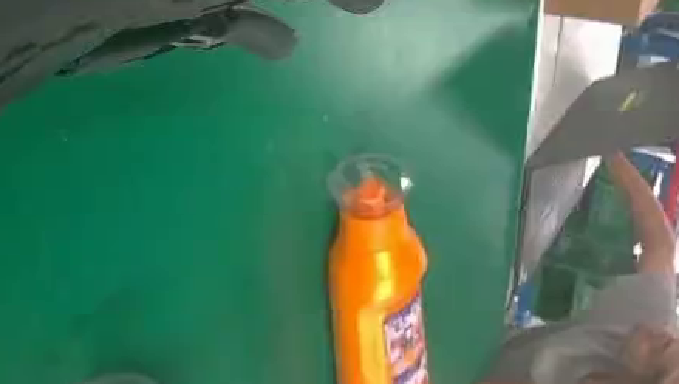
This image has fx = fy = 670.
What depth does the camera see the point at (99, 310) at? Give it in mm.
Roughly 352 mm.
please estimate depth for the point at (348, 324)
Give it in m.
Maybe 0.537 m.
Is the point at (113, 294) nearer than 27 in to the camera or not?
yes
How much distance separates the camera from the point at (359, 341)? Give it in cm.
Somewhere near 54.2 cm.
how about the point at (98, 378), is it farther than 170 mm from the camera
yes
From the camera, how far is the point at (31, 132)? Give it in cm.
Its depth is about 29.7 cm.
